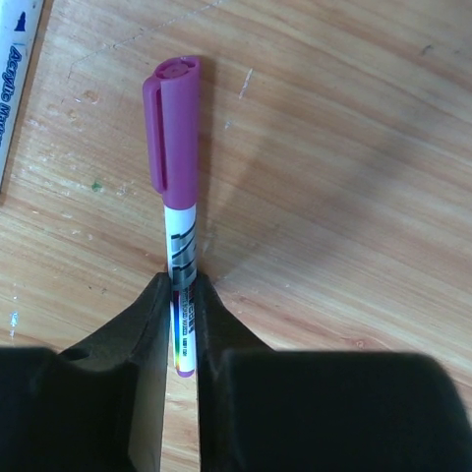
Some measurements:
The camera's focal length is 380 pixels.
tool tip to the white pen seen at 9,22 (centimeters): 9.9
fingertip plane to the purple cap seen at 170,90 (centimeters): 0.7
